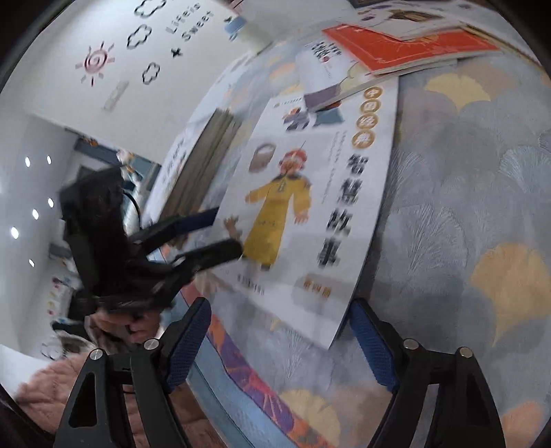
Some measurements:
(1) Which is at less depth: the spot at (142,387) or the spot at (329,292)?
Solution: the spot at (142,387)
(2) How far does the spot at (218,231) lie from the point of view of this shot? [mm]
Solution: 222 mm
(3) Estimate the distance that separates the spot at (363,403) and the spot at (198,266). [mm]
Solution: 141 mm
(4) So how far away from us is the spot at (135,270) in this picture? [mm]
Solution: 136 mm
(5) Relative to the camera, is the spot at (363,403) nearer than the spot at (358,111)? Return a boolean.
Solution: true
(6) How far from the spot at (135,270) is the spot at (358,111)? [mm]
Solution: 217 mm
